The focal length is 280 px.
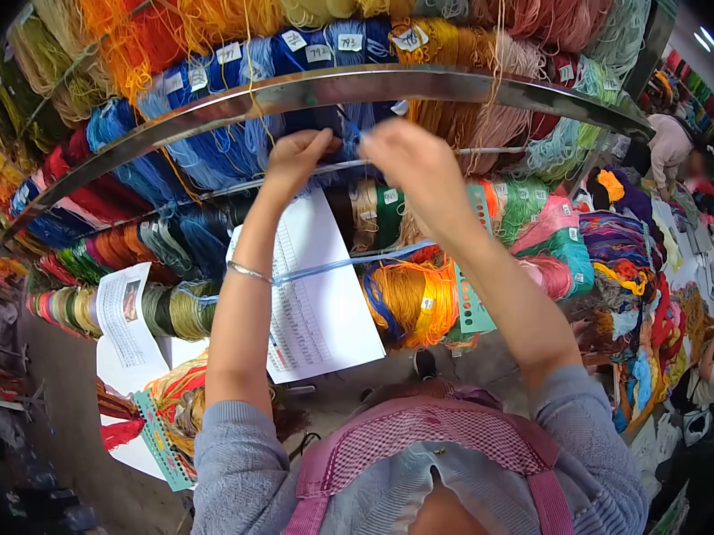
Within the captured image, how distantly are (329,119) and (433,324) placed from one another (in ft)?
1.196

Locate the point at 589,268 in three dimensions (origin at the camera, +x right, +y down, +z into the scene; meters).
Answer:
(0.443, 0.001, 0.390)

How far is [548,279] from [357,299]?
33.9 centimetres

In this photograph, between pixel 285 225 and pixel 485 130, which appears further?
pixel 285 225

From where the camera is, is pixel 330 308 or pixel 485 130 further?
pixel 330 308

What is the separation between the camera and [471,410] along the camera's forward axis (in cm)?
26.8

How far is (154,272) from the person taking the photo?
627 millimetres

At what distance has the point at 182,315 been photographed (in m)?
0.464

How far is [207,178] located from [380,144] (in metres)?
0.294

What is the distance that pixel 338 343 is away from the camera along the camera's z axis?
0.442 m

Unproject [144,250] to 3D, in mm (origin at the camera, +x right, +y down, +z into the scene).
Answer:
(-531, -43, 541)

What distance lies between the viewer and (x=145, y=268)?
1.784 feet

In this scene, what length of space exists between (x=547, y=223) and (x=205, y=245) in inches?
27.99

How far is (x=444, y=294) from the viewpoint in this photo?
428 mm

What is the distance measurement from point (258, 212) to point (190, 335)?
0.348 m

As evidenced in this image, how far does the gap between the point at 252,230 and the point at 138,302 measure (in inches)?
17.32

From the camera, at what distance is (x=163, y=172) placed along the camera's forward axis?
1.095ft

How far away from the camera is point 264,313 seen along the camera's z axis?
1.118 ft

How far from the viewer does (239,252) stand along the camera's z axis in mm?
316

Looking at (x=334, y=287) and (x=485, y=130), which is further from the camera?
(x=334, y=287)

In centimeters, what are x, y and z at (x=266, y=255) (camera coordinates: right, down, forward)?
(-11.2, -1.4, 32.9)
